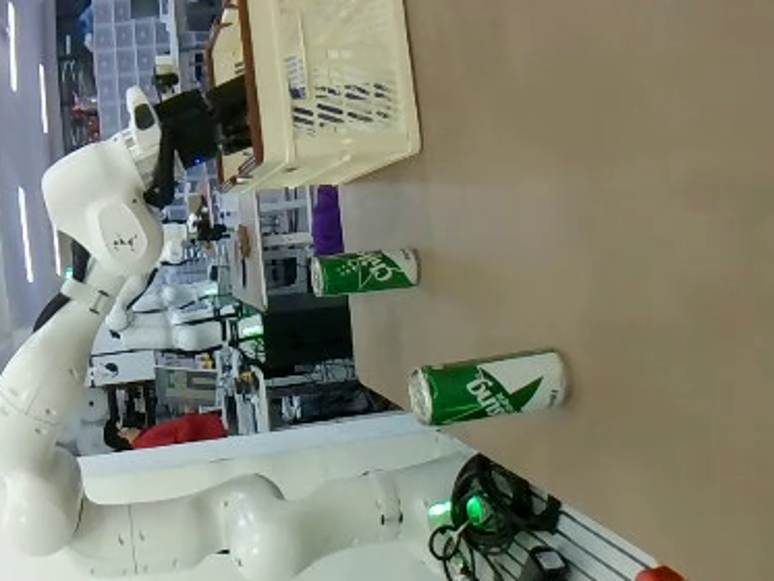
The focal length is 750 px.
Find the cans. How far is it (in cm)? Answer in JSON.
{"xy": [488, 386], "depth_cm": 61.6}
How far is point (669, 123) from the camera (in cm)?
44.1
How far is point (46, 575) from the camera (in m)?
1.987
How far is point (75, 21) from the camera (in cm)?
683.8
